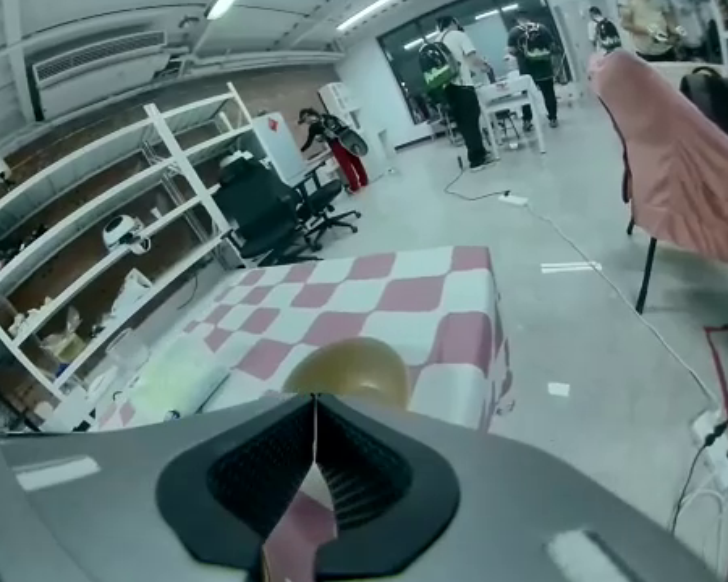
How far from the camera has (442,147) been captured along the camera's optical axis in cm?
373.9

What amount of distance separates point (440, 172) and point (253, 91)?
9.723 feet

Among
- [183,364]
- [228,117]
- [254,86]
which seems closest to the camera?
[183,364]

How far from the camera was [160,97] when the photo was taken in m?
1.686

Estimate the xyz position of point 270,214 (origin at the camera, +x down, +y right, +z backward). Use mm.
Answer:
(-692, -821, -2004)

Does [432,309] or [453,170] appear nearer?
[432,309]

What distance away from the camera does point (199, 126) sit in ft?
6.925

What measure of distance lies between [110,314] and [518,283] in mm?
2729

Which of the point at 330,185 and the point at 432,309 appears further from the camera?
the point at 330,185

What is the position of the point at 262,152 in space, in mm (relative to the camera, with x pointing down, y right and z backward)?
(-1564, -1093, -2327)

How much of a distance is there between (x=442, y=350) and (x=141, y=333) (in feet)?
8.856

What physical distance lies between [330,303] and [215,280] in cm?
259.2

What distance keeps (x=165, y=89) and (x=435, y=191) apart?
3328 mm

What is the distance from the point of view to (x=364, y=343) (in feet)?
0.730

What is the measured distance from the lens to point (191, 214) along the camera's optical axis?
2.154 m

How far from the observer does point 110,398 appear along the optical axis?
1007 millimetres

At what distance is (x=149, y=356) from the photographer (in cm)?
30.6

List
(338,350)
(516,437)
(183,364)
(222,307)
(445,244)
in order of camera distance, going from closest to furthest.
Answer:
(338,350) → (183,364) → (222,307) → (516,437) → (445,244)

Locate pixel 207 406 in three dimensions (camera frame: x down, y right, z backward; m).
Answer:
(0.168, -0.212, -0.282)

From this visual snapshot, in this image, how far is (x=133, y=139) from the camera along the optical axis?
1338 millimetres

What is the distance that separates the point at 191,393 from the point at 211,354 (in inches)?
2.43

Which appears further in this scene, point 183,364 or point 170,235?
point 170,235

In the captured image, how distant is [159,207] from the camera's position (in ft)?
6.135
